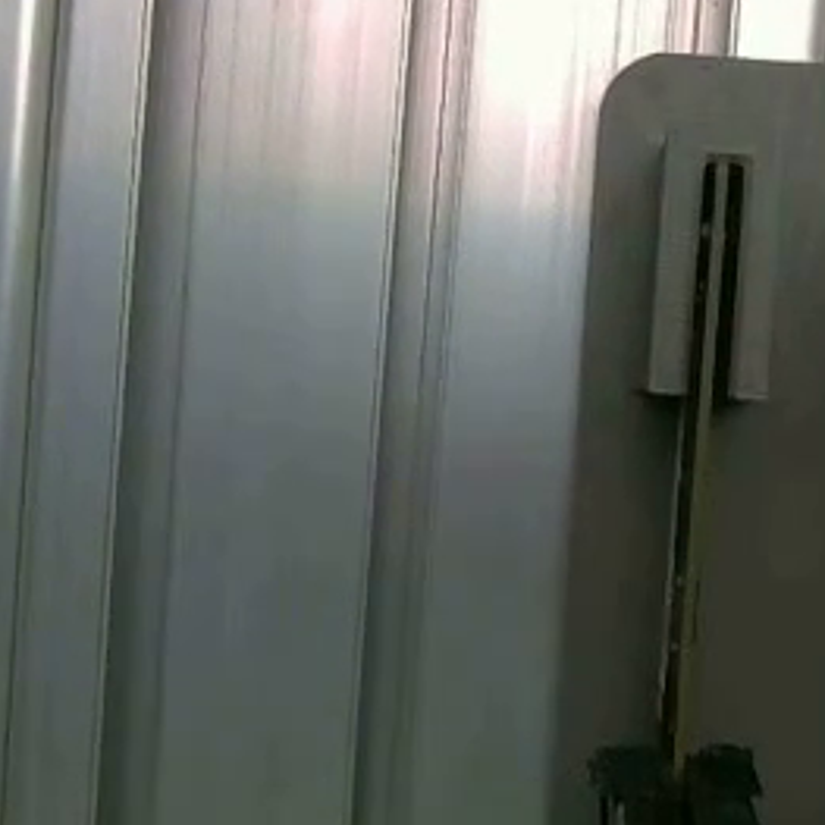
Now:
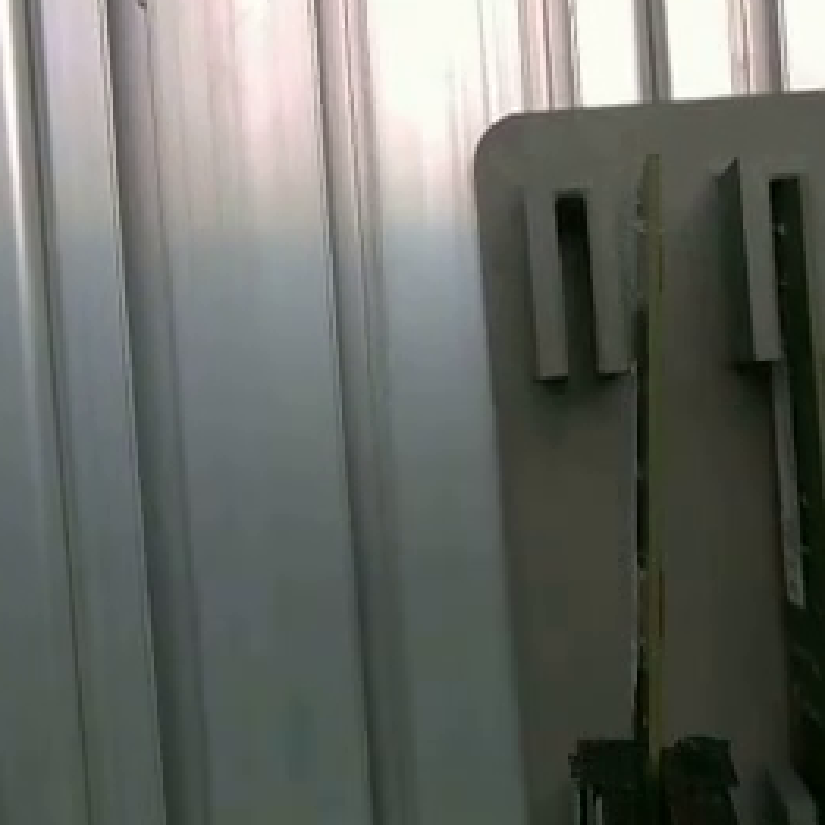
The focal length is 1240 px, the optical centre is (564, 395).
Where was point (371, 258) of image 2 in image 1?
[446, 211]
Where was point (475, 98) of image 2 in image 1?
[604, 33]
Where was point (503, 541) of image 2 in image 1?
[560, 593]
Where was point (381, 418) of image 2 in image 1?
[429, 416]
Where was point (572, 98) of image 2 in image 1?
[726, 51]
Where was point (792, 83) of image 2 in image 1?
out of view
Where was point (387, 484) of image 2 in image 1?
[424, 500]
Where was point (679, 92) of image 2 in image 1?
out of view
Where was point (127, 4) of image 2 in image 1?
out of view
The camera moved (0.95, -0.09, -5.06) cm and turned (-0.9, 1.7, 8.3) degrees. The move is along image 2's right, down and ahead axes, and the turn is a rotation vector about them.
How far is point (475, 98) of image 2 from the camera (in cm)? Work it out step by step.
Match in image 1: (604, 33)
Lens distortion: small
With the camera's turn undone = (604, 33) rotated by (0.9, -1.7, -8.3) degrees = (513, 12)
Shift in y = 12 − 98 = -86 px
Pixels from centre = 12 − 395 = -383 px
Depth = (focal length × move down − pixels from centre × move ahead) / shift = (1240 × (-0.09) − (-383) × (-5.06)) / (-86) = (-111.6 − 1937.98) / (-86) = -2049.58 / (-86) = 23.8 cm
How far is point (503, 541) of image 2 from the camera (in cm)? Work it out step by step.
Match in image 1: (560, 593)
Lens distortion: small
With the camera's turn undone = (560, 593) rotated by (0.9, -1.7, -8.3) degrees = (551, 574)
Shift in x = 551 − 503 = 48 px
Pixels from centre = 551 − 564 = -13 px
Depth = (focal length × move right − pixels from centre × move ahead) / shift = (1240 × 0.95 − (-13) × (-5.06)) / 48 = (1178 − 65.78) / 48 = 1112.22 / 48 = 23.2 cm
